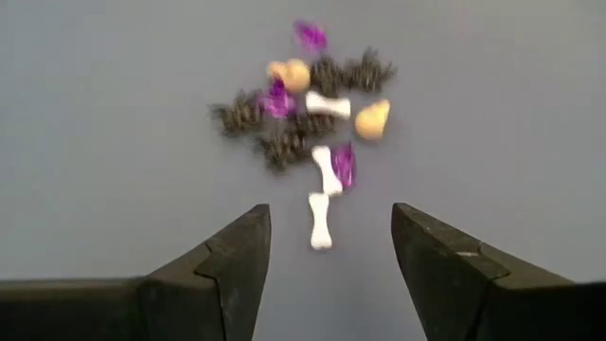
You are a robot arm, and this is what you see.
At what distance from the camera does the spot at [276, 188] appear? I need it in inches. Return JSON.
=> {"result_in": 5.8}
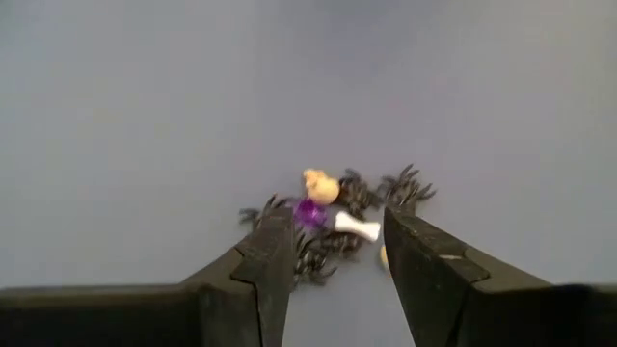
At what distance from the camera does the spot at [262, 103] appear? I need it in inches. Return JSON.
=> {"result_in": 8.0}
